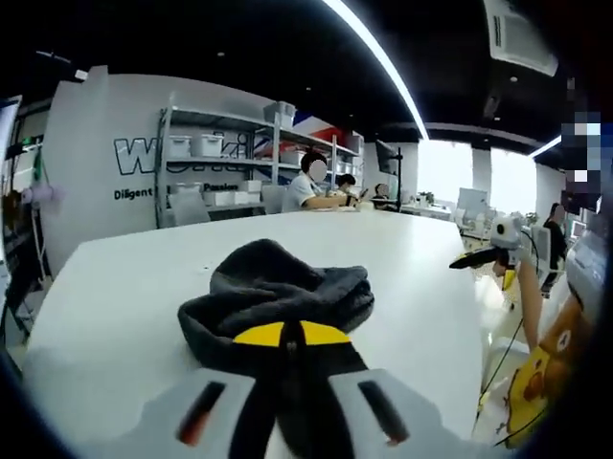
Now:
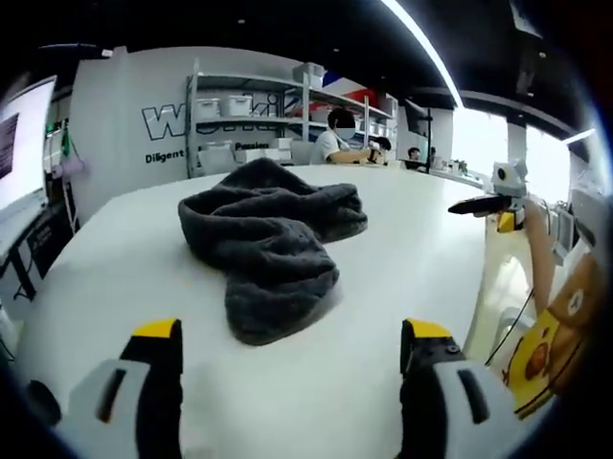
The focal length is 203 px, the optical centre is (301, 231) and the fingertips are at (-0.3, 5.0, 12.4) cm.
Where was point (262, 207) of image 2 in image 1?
[281, 316]
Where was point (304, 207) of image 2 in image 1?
[323, 308]
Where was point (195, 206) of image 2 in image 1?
[200, 314]
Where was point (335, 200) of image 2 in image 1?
[350, 291]
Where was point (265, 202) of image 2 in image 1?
[285, 310]
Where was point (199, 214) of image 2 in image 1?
[207, 328]
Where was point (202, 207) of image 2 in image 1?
[207, 314]
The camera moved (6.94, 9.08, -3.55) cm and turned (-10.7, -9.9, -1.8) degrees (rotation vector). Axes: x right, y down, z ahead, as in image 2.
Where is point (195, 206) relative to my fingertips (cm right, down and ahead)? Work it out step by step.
In image 1: (200, 314)
Lens distortion: too large to triangulate
Depth ~ 27.7 cm
Right of the camera ~ -16.0 cm
Down from the camera ~ -3.8 cm
Offset = (right, down, depth) - fingertips = (-16.0, -3.8, 27.7) - (-0.3, 5.0, 12.4) = (-15.7, -8.8, 15.3) cm
Between the fingers? no
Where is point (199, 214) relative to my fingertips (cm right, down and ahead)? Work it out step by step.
In image 1: (207, 328)
Lens distortion: too large to triangulate
Depth ~ 24.4 cm
Right of the camera ~ -13.4 cm
Down from the camera ~ -2.2 cm
Offset = (right, down, depth) - fingertips = (-13.4, -2.2, 24.4) - (-0.3, 5.0, 12.4) = (-13.1, -7.2, 12.0) cm
Between the fingers? no
